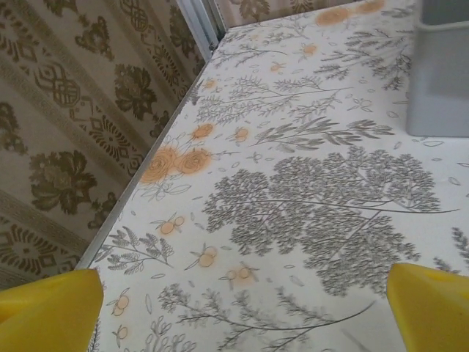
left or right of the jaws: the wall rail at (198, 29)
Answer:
Left.
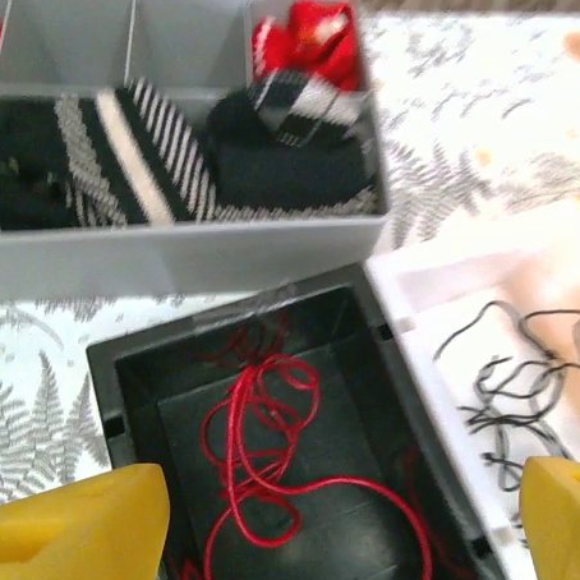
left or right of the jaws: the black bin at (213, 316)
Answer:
Left.
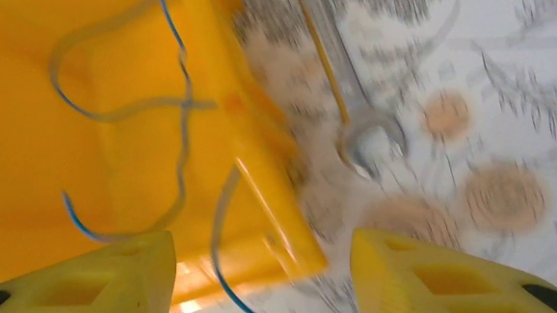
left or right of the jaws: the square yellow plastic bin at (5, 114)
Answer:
Left.
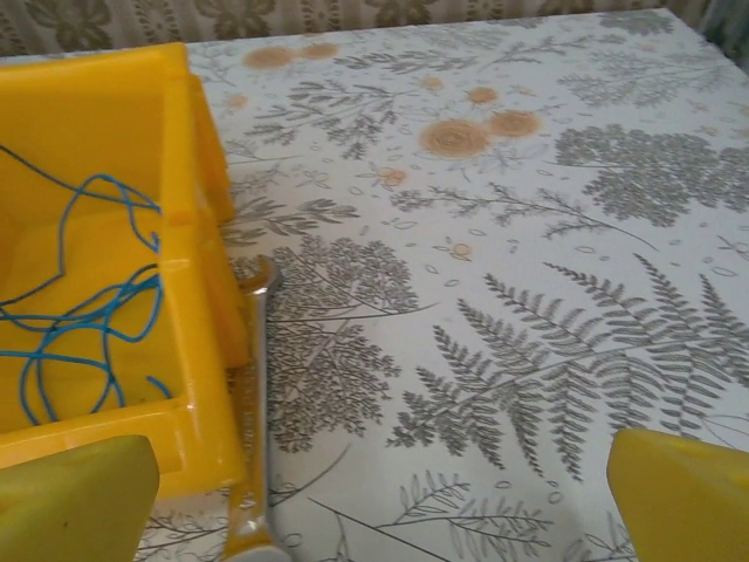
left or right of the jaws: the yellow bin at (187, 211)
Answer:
Left.
